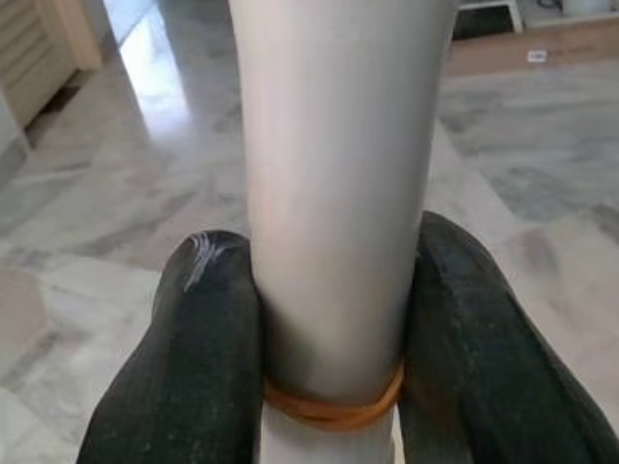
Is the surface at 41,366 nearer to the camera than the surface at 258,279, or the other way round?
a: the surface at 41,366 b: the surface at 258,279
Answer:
b
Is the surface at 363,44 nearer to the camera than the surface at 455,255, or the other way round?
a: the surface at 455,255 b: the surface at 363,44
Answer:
b
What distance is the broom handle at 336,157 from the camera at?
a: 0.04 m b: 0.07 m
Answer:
b
